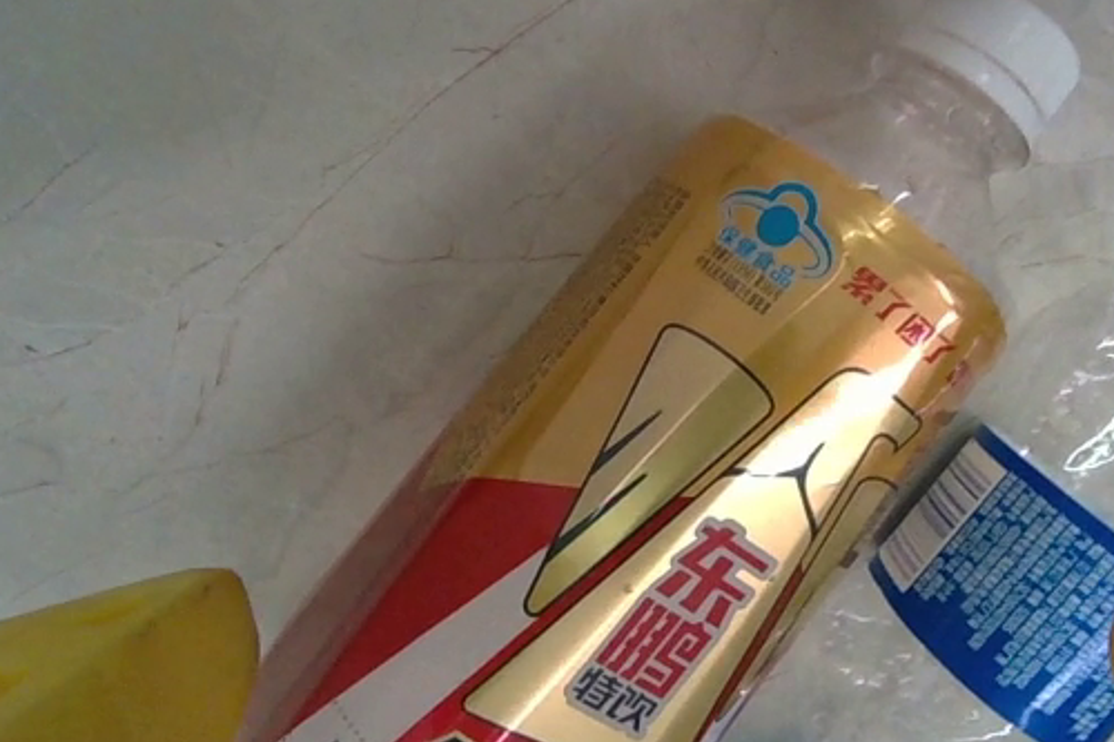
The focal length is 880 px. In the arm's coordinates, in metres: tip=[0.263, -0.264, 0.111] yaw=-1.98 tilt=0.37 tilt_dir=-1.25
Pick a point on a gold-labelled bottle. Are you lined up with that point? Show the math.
Gold-labelled bottle: at (709, 495)
Where the gripper would land: (619, 492)
Offset right in the picture ≈ 0.012 m
Offset up in the picture ≈ -0.001 m
Picture right, in the arm's axes = (cos(yaw), sin(yaw)) = (cos(-1.98), sin(-1.98)) = (-0.398, -0.917)
Picture up, in the arm's axes = (-sin(yaw), cos(yaw)) = (0.917, -0.398)
Move = offset right · picture right + offset up · picture up = 0.012 · (-0.398, -0.917) + (-0.001) · (0.917, -0.398) = (-0.006, -0.011) m
Goal = tip + move = (0.263, -0.264) + (-0.006, -0.011) = (0.257, -0.275) m
Length of the move = √((-0.006)² + (-0.011)²) = 0.013 m
Lined up (within 0.02 m)? 0.013 < 0.02, so yes
